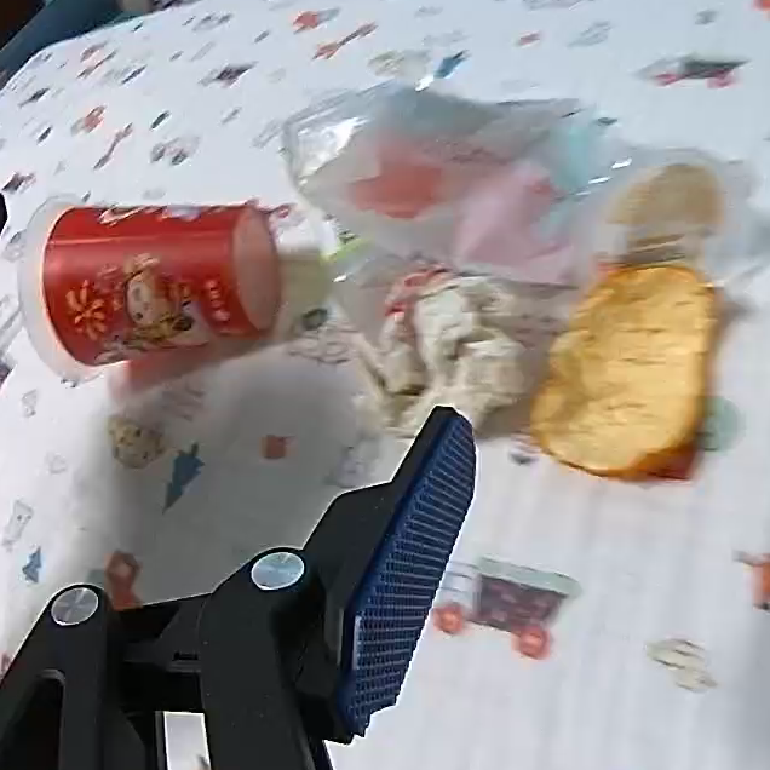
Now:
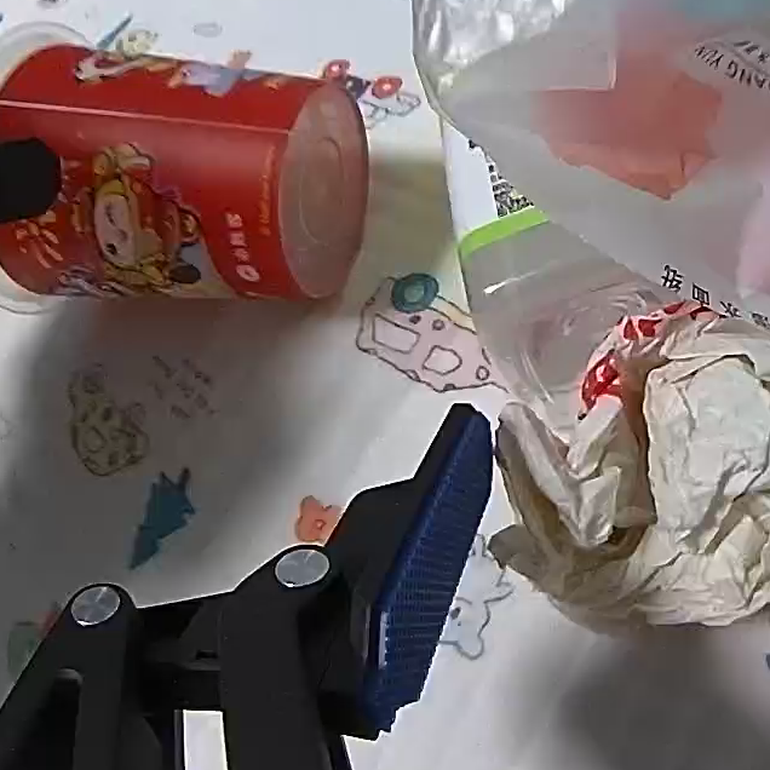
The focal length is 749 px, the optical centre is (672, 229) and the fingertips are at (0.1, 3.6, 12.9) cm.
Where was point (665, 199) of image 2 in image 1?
[410, 220]
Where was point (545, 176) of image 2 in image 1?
[352, 218]
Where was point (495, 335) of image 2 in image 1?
[357, 318]
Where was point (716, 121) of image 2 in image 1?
[440, 182]
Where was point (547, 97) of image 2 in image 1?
[348, 184]
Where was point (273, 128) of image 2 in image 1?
[225, 233]
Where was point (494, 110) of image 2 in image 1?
[326, 194]
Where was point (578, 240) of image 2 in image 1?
[376, 246]
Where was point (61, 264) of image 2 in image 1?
[105, 334]
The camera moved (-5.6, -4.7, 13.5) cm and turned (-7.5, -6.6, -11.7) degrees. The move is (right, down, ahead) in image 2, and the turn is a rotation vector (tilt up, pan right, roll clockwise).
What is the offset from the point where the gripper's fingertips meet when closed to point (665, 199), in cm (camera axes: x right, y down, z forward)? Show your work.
Same point in image 1: (410, 220)
Lens distortion: too large to triangulate
Estimated depth: about 12.3 cm
Right of the camera = (x - centre x) * depth / focal length = (665 - 672) * 12.3 / 749 = -0.1 cm
Down from the camera = (y - centre y) * depth / focal length = (199 - 229) * 12.3 / 749 = -0.5 cm
From the fingertips = (right, down, depth) - fingertips = (-0.1, -0.5, 12.3) - (0.1, 3.6, 12.9) = (-0.2, -4.1, -0.6) cm
Between the fingers? no
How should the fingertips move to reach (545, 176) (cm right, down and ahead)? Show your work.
Same point in image 1: (352, 218)
Lens distortion: too large to triangulate
Estimated depth: about 11.2 cm
Right of the camera = (x - centre x) * depth / focal length = (545 - 672) * 11.2 / 749 = -1.9 cm
Down from the camera = (y - centre y) * depth / focal length = (176 - 229) * 11.2 / 749 = -0.8 cm
From the fingertips = (right, down, depth) - fingertips = (-1.9, -0.8, 11.2) - (0.1, 3.6, 12.9) = (-2.0, -4.4, -1.7) cm
Between the fingers? no
